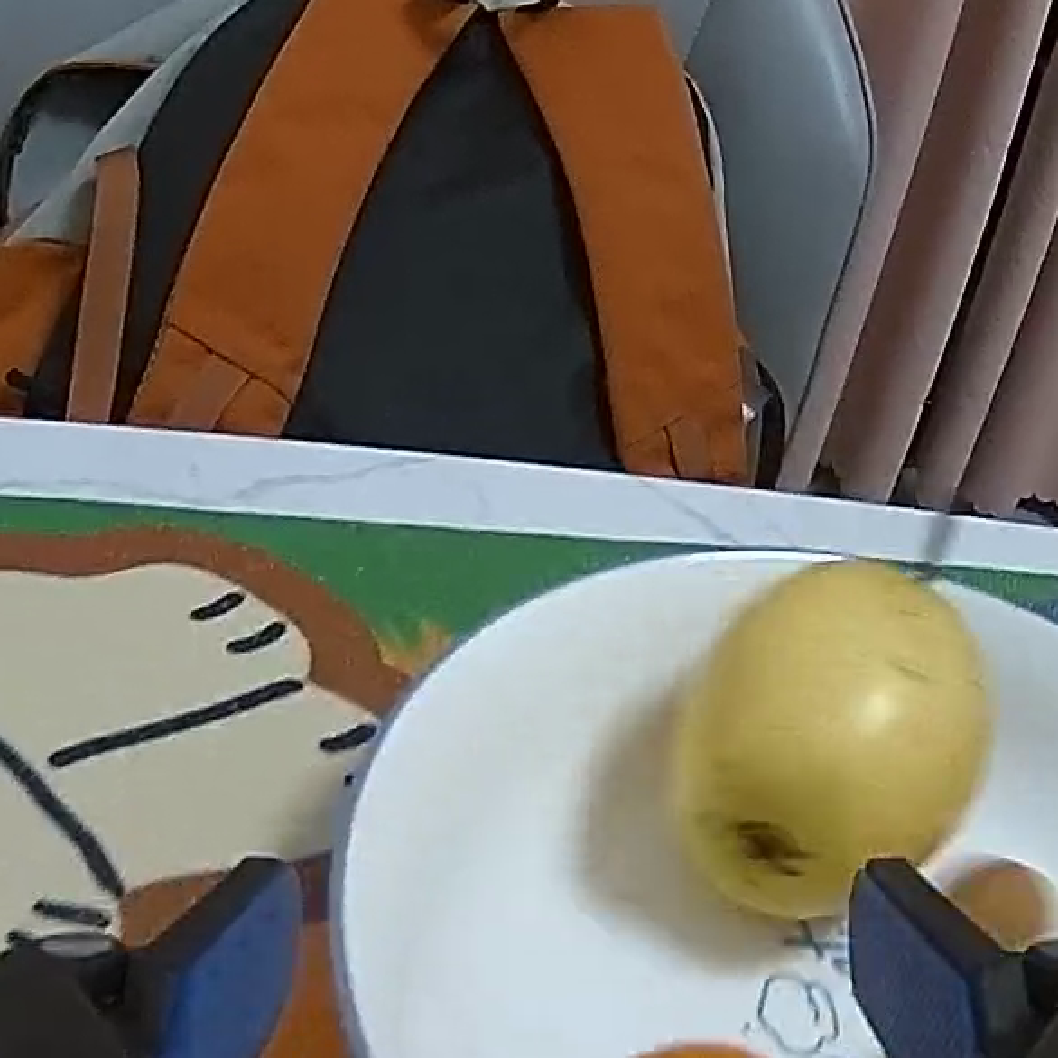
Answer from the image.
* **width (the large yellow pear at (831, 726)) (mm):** 56
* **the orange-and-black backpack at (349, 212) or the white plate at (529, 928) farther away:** orange-and-black backpack
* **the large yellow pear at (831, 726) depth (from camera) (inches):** 9.2
